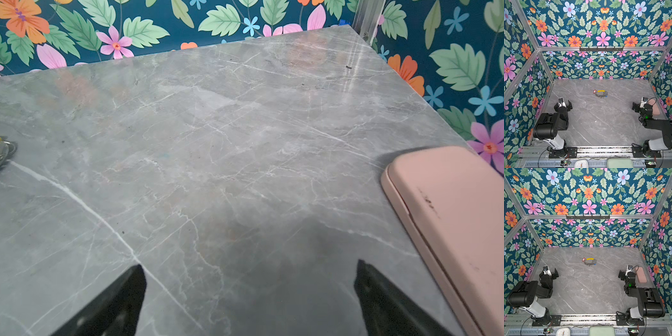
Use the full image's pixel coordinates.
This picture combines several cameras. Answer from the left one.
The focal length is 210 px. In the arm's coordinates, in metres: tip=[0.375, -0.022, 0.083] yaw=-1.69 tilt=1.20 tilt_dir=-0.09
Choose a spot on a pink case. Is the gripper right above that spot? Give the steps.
Pink case: at (460, 216)
Spot straight below the gripper: (257, 305)
Error right in the image ≈ 0.139 m
Error up in the image ≈ 0.040 m
Image right, in the arm's axes = (cos(yaw), sin(yaw)) = (cos(-1.69), sin(-1.69)) = (-0.119, -0.993)
Image up, in the arm's axes = (-sin(yaw), cos(yaw)) = (0.993, -0.119)
Move = error right × image right + error up × image up = 0.139 × (-0.119, -0.993) + 0.040 × (0.993, -0.119) = (0.023, -0.143) m
New position = tip + move = (0.375, -0.022) + (0.023, -0.143) = (0.398, -0.165) m
Distance to move = √(0.023² + (-0.143)²) = 0.145 m
Lined up (within 0.02 m)? 0.145 ≥ 0.02, so no
